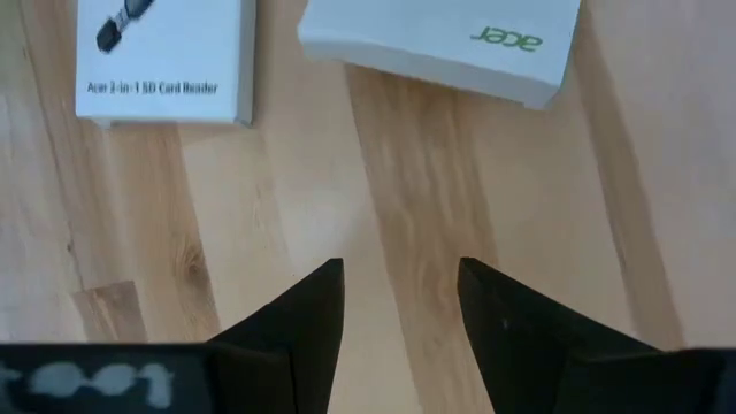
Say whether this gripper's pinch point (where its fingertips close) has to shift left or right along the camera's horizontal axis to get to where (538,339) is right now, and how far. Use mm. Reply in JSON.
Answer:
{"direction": "right", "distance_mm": 19}

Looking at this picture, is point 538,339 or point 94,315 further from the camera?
point 94,315

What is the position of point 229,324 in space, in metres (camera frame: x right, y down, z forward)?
(-0.068, 0.055, 0.179)

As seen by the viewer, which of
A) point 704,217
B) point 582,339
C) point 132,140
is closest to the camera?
point 582,339

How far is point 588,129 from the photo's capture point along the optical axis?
0.145 m

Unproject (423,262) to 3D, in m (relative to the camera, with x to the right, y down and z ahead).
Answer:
(0.023, 0.022, 0.159)

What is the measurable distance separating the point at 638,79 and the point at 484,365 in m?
0.126

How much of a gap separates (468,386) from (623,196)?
100 millimetres

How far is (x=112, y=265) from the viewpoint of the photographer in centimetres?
19.2

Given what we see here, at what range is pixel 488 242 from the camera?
0.154 metres

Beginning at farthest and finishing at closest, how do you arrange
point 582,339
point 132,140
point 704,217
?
point 132,140, point 704,217, point 582,339

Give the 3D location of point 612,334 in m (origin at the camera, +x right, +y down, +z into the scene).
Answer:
(0.042, 0.021, 0.063)

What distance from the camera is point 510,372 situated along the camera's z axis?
0.076 metres

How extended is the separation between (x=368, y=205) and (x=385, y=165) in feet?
0.062

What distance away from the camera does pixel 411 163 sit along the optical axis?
15.9 cm

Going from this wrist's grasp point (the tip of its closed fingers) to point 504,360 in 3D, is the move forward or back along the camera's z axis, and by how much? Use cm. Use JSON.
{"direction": "back", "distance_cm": 3.2}

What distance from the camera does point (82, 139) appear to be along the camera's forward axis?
0.631 feet

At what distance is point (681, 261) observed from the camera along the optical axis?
0.460ft

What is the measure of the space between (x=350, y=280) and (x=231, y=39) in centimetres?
11.5

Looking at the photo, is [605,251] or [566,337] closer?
[566,337]

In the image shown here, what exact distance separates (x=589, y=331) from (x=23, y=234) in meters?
0.267

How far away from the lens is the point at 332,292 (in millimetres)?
86

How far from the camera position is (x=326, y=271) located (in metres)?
0.095

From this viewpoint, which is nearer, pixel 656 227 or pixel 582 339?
pixel 582 339

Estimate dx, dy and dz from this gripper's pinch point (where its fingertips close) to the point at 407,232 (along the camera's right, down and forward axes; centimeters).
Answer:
(0.6, -0.9, 5.1)

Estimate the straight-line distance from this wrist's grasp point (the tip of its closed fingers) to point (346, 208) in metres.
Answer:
0.063
